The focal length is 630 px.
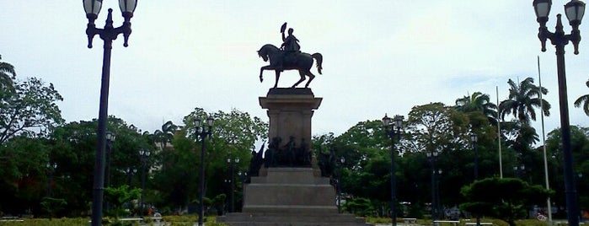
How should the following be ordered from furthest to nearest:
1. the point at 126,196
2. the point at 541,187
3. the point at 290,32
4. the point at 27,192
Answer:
the point at 27,192
the point at 290,32
the point at 126,196
the point at 541,187

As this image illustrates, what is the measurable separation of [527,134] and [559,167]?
4.94m

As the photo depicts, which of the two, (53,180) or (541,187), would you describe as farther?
(53,180)

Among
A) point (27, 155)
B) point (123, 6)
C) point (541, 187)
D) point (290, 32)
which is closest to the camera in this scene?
point (123, 6)

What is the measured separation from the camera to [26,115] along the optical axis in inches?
1532

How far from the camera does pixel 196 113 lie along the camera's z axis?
65.7 metres

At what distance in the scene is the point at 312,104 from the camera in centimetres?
2838

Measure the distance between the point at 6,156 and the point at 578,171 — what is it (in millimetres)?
46772

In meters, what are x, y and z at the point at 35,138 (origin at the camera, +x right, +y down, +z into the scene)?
(-15.91, 1.58, 38.78)

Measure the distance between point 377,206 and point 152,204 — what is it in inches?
1294

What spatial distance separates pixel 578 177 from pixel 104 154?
178ft

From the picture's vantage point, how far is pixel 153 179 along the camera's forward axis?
239 feet

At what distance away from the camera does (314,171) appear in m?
27.8

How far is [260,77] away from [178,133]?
3979cm

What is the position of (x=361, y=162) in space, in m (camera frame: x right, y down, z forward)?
(7.67, 5.61, 71.69)

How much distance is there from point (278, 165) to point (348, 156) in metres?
46.8

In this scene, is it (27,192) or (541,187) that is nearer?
(541,187)

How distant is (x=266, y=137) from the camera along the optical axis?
215 feet

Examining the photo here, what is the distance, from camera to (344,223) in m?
24.6

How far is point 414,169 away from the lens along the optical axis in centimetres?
5591

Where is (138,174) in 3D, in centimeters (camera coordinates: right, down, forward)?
(-1689, 671, 6831)

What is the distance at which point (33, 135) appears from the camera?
39031 mm

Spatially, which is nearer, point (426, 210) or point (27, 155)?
point (27, 155)
